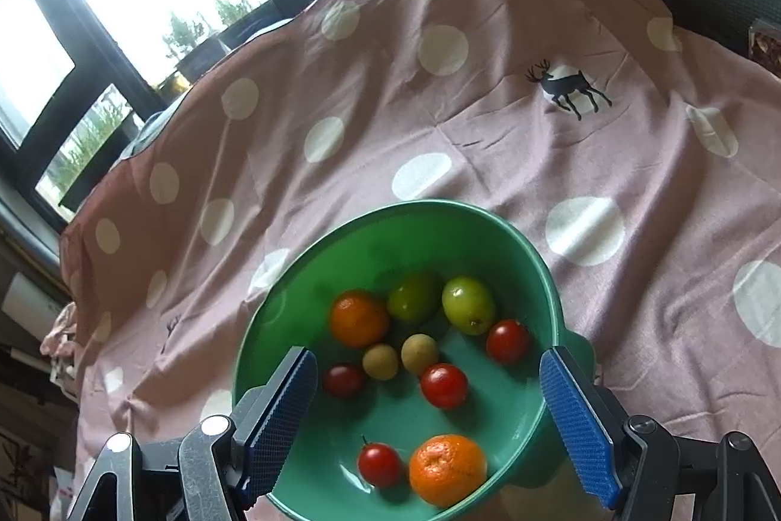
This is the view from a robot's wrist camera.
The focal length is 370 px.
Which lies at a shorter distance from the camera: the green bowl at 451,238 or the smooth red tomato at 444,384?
Looks like the smooth red tomato.
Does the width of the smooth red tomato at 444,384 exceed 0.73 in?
yep
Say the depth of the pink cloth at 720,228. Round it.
Its depth is about 9 in.
